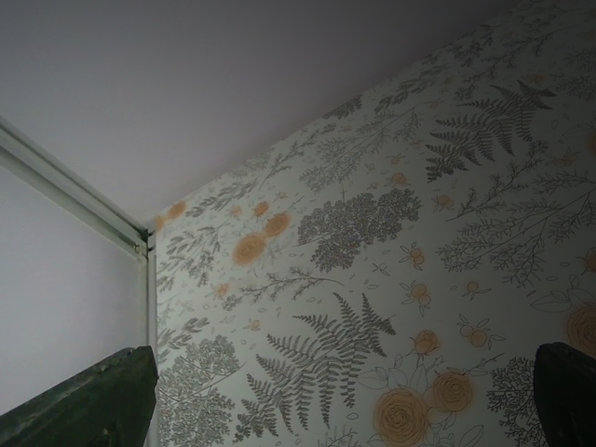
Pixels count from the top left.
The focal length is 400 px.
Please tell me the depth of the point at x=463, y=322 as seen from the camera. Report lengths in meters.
0.295
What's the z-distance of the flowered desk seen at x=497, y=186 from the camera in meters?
0.349
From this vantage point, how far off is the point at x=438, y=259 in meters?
0.335
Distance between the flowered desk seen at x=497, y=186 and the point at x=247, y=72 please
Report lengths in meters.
0.314
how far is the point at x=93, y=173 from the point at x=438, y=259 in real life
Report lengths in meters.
0.433
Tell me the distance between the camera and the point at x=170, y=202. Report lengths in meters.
0.584
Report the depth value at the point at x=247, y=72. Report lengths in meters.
0.487
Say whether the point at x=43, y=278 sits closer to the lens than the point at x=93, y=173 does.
yes
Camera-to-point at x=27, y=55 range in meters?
0.428
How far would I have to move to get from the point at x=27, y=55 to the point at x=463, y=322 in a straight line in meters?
0.484
